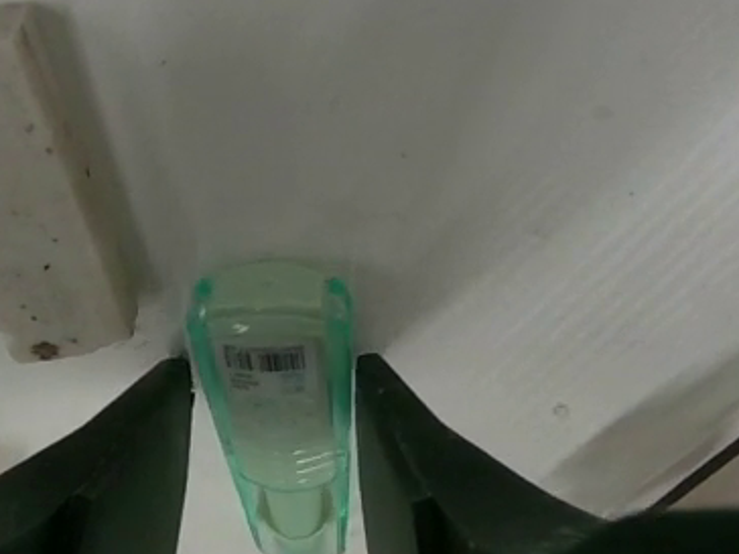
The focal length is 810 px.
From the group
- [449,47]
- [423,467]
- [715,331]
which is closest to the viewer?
[423,467]

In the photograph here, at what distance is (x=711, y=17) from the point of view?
0.378 feet

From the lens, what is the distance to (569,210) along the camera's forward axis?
0.444 ft

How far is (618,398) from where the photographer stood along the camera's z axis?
17.1 centimetres

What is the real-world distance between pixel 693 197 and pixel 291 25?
7.4 centimetres

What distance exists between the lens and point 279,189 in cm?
12.4

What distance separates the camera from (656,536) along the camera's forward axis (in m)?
0.034

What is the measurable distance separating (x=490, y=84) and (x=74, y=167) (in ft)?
0.199

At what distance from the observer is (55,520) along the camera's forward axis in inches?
2.93

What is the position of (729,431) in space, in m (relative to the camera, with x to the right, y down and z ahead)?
(0.079, 0.034, 0.184)

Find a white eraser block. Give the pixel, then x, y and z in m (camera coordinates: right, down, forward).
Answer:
(3,171), at (-0.049, -0.014, 0.104)

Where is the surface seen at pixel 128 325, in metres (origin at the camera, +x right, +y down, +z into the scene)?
(-0.039, 0.008, 0.128)

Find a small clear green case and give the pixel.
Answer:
[271, 425]

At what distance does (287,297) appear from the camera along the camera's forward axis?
0.131 m

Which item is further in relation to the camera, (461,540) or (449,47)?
(449,47)

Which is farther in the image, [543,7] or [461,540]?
[543,7]

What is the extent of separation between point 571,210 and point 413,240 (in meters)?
0.026

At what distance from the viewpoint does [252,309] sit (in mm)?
129

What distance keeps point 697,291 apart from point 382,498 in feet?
0.268
